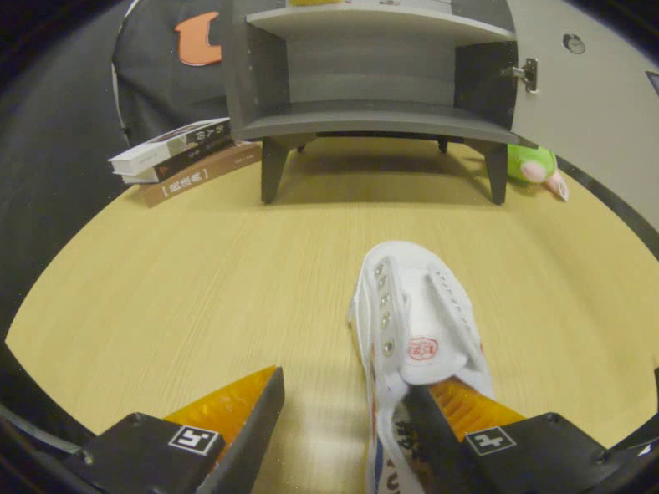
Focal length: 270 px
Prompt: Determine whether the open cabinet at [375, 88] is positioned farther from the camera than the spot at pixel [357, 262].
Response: yes

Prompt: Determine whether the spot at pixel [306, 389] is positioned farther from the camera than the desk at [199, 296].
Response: no

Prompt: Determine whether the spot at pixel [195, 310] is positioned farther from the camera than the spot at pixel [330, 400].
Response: yes

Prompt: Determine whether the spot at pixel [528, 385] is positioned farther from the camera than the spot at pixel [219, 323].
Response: no

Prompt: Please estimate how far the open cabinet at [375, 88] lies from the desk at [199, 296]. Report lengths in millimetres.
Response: 535

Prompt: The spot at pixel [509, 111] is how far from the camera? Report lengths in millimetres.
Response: 266

